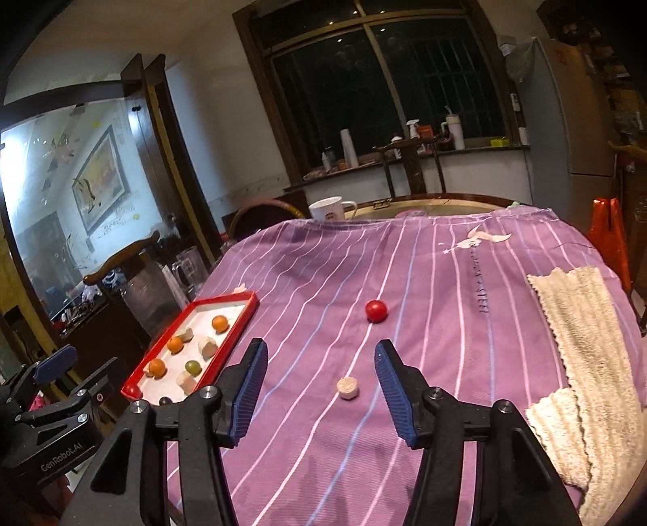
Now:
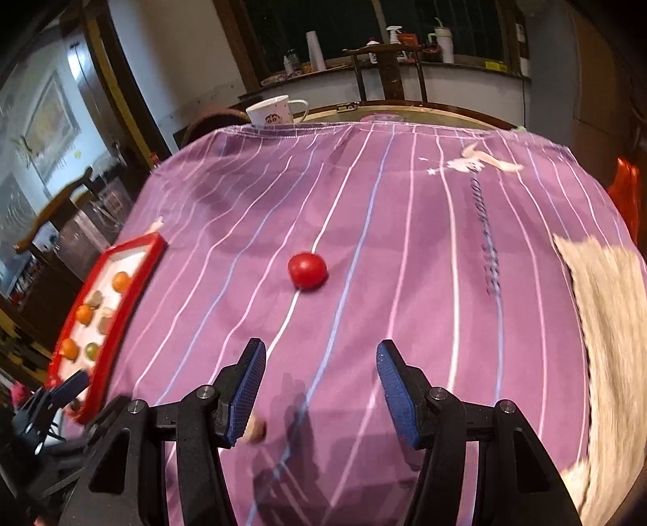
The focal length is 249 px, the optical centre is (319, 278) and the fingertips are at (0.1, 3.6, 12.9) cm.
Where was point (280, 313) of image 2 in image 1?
[361, 335]
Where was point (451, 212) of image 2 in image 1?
[457, 274]
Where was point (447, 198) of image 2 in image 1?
[455, 267]
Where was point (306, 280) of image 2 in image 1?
[376, 315]
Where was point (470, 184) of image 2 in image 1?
[471, 255]
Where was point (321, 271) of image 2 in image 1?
[385, 310]
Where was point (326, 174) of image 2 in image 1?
[378, 259]
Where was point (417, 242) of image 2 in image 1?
[438, 293]
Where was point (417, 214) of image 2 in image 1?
[437, 279]
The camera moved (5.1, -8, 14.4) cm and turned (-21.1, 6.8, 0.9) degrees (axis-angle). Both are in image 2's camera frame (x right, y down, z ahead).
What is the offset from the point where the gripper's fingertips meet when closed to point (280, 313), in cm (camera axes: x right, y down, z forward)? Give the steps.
Same point in image 1: (361, 335)
Lens distortion: small
Corrected for the turn = (361, 335) rotated by (21.1, -6.8, -0.9) degrees = (330, 241)
Parallax in y = 241 - 313 = -72 px
Pixels from centre = 241 - 278 = -37 px
Depth = (focal length * move down - pixels from centre * move ahead) / parallax = (249 * (-8) - (-37) * 14.4) / (-72) = (-1992 - (-532.8)) / (-72) = -1459.2 / (-72) = 20.3 cm
Right of the camera = (x - centre x) * depth / focal length = (280 - 319) * 20.3 / 249 = -3.2 cm
Down from the camera = (y - centre y) * depth / focal length = (313 - 278) * 20.3 / 249 = 2.9 cm
Offset = (right, down, depth) - fingertips = (-3.2, 2.9, 20.3) - (0.1, 3.6, 12.9) = (-3.3, -0.7, 7.4) cm
If I closed now, would that point be between the fingertips? no
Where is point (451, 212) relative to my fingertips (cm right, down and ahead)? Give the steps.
Same point in image 1: (457, 274)
Lens distortion: too large to triangulate
Estimated depth ≈ 22.3 cm
Right of the camera ≈ 13.5 cm
Down from the camera ≈ -6.8 cm
Offset = (right, down, depth) - fingertips = (13.5, -6.8, 22.3) - (0.1, 3.6, 12.9) = (13.4, -10.4, 9.4) cm
If I closed now, would that point be between the fingertips? no
